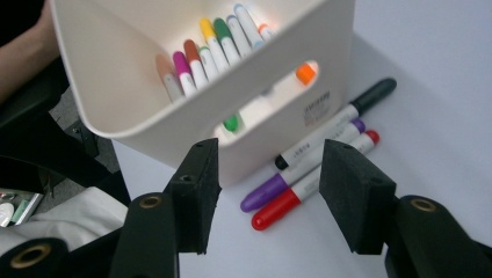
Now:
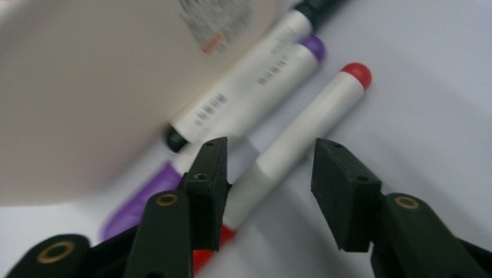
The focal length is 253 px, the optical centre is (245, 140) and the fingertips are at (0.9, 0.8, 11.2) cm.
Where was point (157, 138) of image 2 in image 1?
[270, 160]
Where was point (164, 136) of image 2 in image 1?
[275, 160]
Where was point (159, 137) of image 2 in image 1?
[271, 160]
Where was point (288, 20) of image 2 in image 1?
[346, 109]
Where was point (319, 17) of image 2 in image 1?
[363, 110]
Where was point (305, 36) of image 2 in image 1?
[355, 118]
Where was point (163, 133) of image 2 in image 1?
[275, 159]
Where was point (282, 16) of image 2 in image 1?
[343, 107]
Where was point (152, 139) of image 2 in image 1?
[269, 161]
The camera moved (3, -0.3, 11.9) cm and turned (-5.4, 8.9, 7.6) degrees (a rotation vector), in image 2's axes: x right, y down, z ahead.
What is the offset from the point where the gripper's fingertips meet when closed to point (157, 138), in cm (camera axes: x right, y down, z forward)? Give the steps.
Match in image 1: (270, 160)
Lens distortion: small
With the camera's turn undone = (270, 160) rotated by (5.4, -8.9, -7.6) degrees = (232, 135)
Parallax in x = 232 - 157 = 75 px
Pixels from centre = 232 - 245 = -13 px
Depth = (focal length × move right - pixels from centre × move ahead) / parallax = (253 × 3 - (-13) × 11.9) / 75 = (759 - (-154.7)) / 75 = 913.7 / 75 = 12.2 cm
Right of the camera = (x - centre x) × depth / focal length = (157 - 245) × 12.2 / 253 = -4.2 cm
Down from the camera = (y - centre y) × depth / focal length = (138 - 140) × 12.2 / 253 = -0.1 cm
Offset = (right, down, depth) - fingertips = (-4.2, -0.1, 12.2) - (0.9, 0.8, 11.2) = (-5.1, -0.9, 1.0) cm
Would the fingertips close on that exact spot? no
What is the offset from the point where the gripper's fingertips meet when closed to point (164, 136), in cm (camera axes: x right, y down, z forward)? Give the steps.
Match in image 1: (275, 160)
Lens distortion: small
With the camera's turn undone = (275, 160) rotated by (5.4, -8.9, -7.6) degrees = (236, 135)
Parallax in x = 236 - 164 = 72 px
Pixels from centre = 236 - 245 = -9 px
Depth = (focal length × move right - pixels from centre × move ahead) / parallax = (253 × 3 - (-9) × 11.9) / 72 = (759 - (-107.1)) / 72 = 866.1 / 72 = 12.0 cm
Right of the camera = (x - centre x) × depth / focal length = (164 - 245) × 12.0 / 253 = -3.8 cm
Down from the camera = (y - centre y) × depth / focal length = (136 - 140) × 12.0 / 253 = -0.2 cm
Offset = (right, down, depth) - fingertips = (-3.8, -0.2, 12.0) - (0.9, 0.8, 11.2) = (-4.7, -1.0, 0.8) cm
Would the fingertips close on that exact spot? maybe
